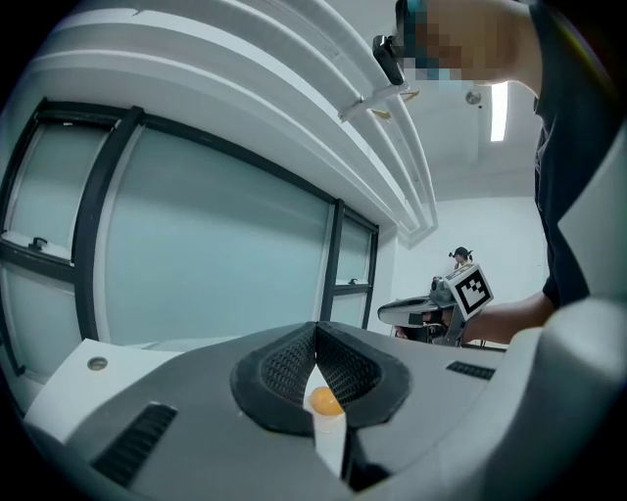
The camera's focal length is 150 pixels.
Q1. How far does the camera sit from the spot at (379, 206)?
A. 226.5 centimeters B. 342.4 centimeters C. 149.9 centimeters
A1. C.

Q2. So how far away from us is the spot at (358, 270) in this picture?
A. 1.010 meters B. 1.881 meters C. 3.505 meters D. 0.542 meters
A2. B.

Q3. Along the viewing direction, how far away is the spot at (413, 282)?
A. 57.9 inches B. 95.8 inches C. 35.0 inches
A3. B.

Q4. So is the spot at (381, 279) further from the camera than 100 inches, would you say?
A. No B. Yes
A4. A.

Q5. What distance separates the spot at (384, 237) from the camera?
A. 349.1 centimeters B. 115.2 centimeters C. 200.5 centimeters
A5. C.

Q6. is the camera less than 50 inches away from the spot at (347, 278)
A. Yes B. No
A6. B.

